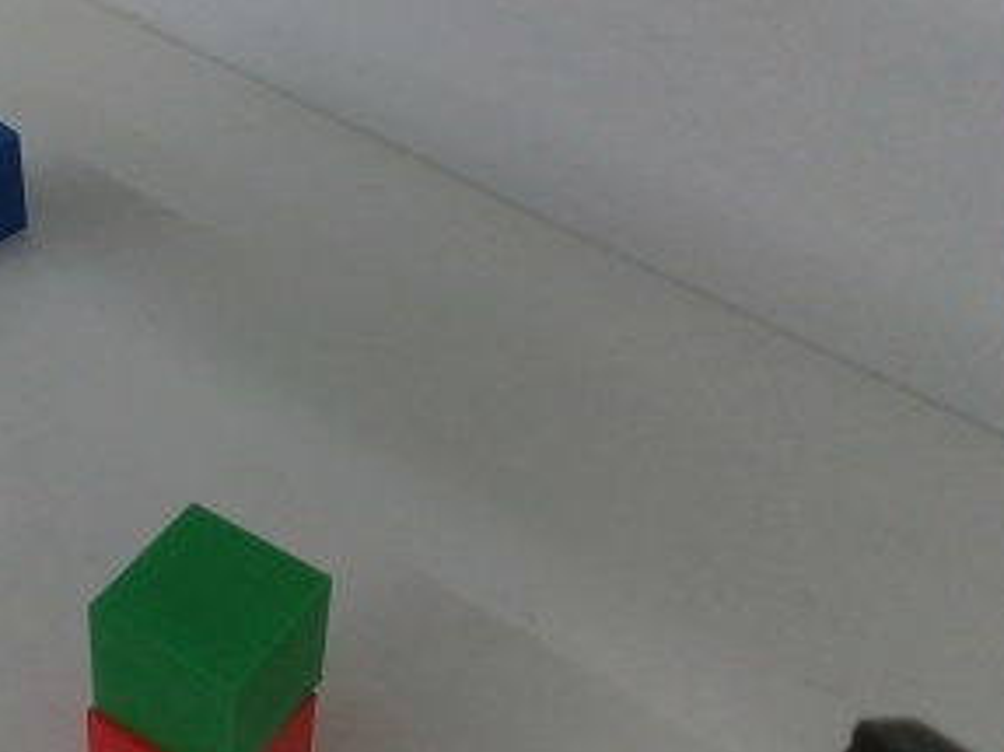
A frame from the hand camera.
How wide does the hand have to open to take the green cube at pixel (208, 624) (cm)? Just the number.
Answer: 6.7
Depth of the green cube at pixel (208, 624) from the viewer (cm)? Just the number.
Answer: 43.1
